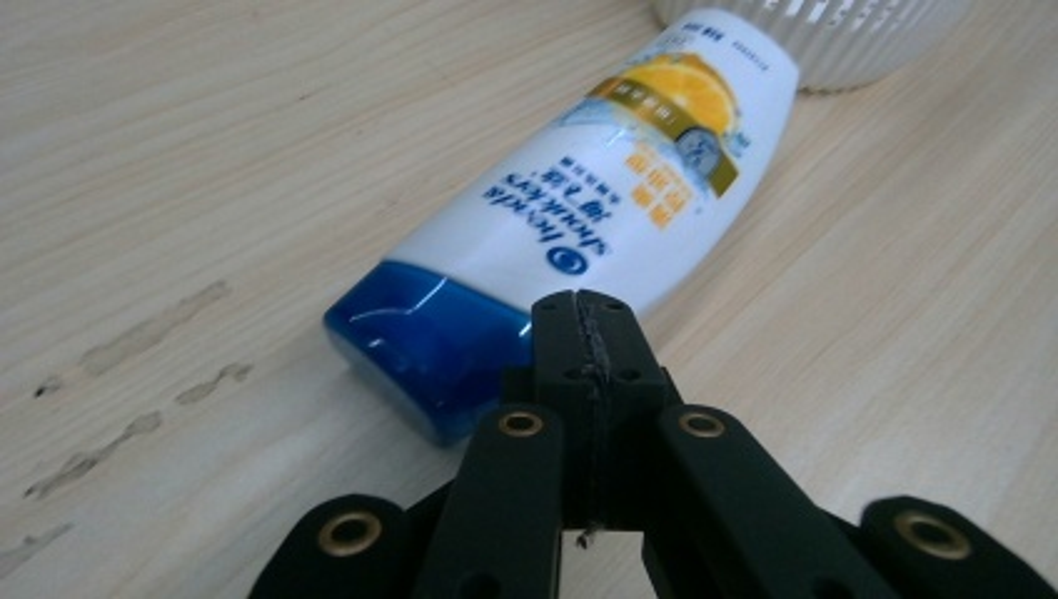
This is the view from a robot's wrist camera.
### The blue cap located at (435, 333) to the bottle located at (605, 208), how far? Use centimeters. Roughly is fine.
about 5cm

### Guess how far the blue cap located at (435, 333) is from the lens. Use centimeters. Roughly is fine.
about 12cm

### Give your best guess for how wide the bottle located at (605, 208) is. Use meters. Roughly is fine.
about 0.05m

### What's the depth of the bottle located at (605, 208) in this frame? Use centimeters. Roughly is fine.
about 14cm

